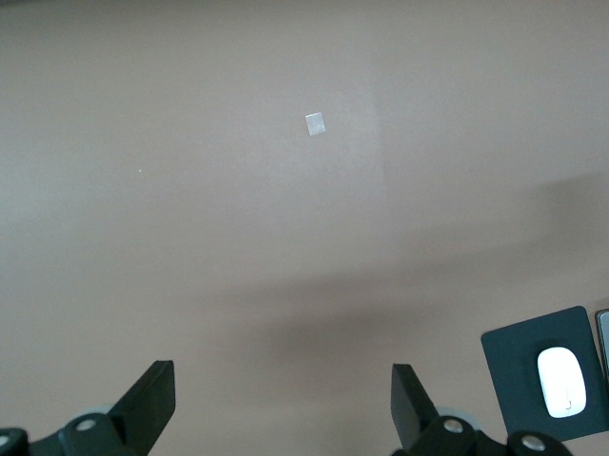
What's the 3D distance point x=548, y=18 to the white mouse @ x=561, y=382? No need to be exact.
53cm

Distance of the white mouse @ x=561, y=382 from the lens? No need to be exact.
55cm

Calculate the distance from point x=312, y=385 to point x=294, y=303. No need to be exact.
14cm

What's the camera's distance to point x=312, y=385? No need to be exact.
59cm

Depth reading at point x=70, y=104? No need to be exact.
56cm

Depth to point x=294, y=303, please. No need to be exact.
58cm

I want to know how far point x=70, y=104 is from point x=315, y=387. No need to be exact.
58cm

